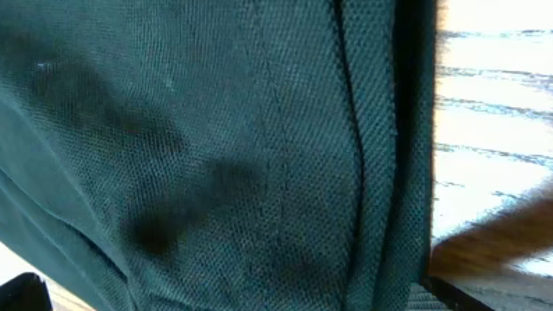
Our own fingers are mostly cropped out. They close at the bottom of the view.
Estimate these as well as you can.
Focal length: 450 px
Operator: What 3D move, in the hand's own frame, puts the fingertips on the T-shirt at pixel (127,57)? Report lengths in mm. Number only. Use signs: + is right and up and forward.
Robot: -26, 41, 41
